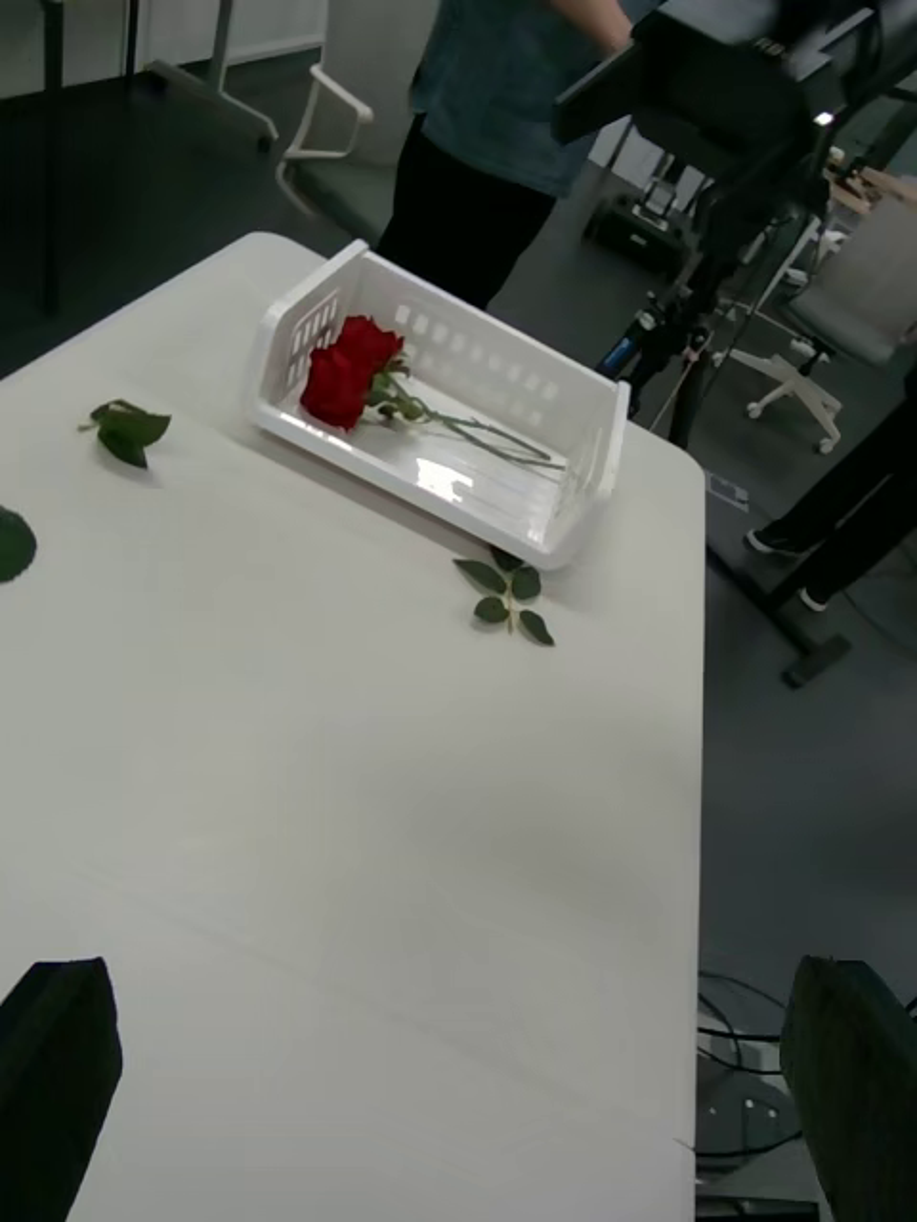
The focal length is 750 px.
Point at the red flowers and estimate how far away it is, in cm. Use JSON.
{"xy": [348, 375], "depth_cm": 75.4}
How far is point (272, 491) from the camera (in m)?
0.712
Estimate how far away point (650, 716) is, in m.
0.714
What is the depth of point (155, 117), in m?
2.877
